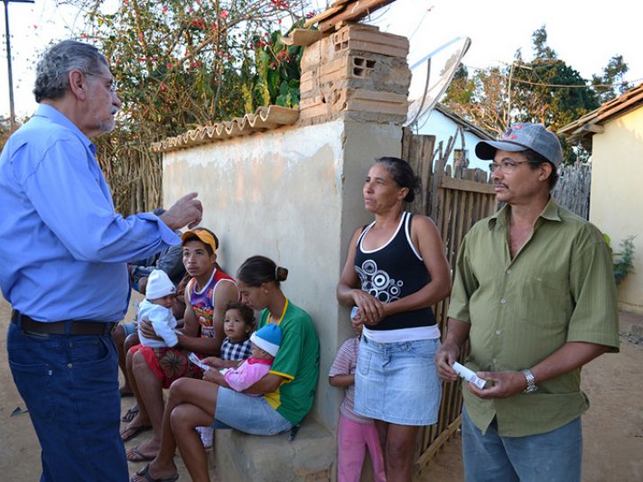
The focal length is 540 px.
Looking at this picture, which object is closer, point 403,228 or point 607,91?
point 403,228

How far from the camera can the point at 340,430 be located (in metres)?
2.96

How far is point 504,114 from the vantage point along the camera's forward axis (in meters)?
22.2

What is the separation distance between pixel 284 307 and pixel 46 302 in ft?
4.39

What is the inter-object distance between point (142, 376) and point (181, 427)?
77 cm

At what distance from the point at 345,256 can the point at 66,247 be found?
4.75 feet

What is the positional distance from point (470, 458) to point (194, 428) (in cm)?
161

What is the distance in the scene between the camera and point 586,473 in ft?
12.0

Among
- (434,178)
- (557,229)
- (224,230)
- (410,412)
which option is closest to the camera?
(557,229)

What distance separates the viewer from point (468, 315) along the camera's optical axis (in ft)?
7.49

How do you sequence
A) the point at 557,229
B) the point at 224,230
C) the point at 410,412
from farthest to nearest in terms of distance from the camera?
the point at 224,230
the point at 410,412
the point at 557,229

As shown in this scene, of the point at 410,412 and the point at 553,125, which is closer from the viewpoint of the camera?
the point at 410,412

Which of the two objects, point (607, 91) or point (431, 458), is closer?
point (431, 458)

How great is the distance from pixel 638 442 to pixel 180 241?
399 cm

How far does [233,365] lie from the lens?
10.9 feet

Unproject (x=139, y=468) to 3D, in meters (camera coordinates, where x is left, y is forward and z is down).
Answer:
(1.21, 3.56, 1.51)

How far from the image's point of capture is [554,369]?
186 cm

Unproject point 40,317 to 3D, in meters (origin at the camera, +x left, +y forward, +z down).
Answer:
(1.05, 2.00, 0.28)

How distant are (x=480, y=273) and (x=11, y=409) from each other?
4252 millimetres

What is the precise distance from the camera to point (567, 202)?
10313mm

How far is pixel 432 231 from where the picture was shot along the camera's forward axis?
2.64 m

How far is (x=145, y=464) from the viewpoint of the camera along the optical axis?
11.8 feet

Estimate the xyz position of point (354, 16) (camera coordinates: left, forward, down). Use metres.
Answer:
(-0.17, 2.79, -1.16)
